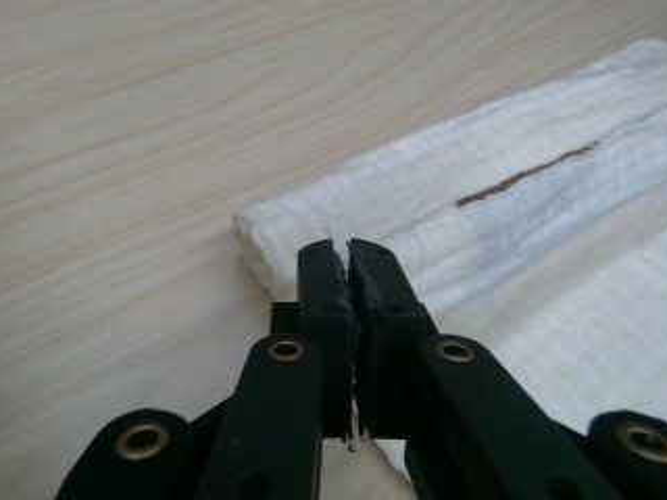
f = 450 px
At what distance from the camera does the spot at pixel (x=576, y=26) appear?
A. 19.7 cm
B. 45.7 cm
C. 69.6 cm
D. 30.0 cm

D. 30.0 cm

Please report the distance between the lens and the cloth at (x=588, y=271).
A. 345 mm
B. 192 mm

B. 192 mm

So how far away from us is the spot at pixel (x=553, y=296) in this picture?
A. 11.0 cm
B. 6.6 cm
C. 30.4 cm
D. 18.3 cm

D. 18.3 cm

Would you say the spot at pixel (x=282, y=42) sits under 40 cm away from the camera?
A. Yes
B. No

A. Yes

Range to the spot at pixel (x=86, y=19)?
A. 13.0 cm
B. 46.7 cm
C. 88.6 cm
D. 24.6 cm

D. 24.6 cm

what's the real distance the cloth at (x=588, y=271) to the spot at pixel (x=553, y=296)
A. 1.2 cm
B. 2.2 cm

B. 2.2 cm

